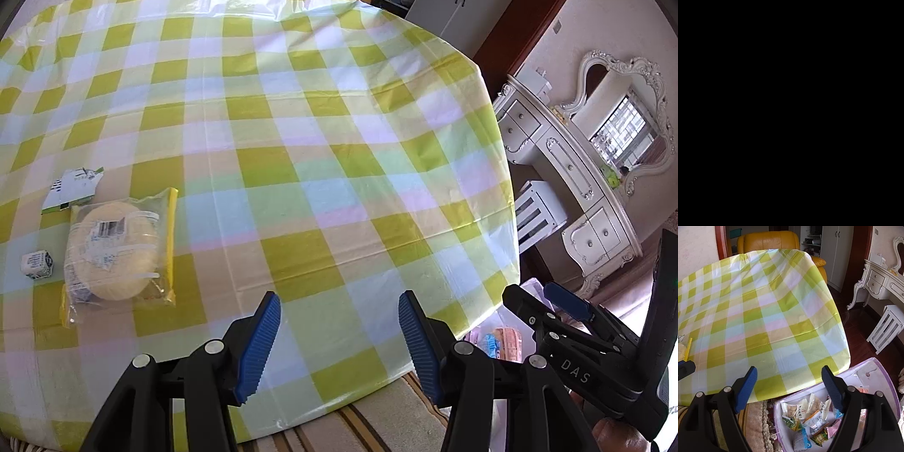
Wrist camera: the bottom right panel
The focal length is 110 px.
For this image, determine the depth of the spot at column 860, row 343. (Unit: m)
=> 0.984 m
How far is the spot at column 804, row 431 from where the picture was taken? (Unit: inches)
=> 7.5 in
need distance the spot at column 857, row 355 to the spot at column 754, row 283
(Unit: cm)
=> 103.1 cm
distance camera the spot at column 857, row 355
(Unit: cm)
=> 89.5 cm
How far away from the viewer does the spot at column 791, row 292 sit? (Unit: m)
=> 0.300 m
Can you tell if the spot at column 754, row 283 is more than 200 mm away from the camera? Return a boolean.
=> true
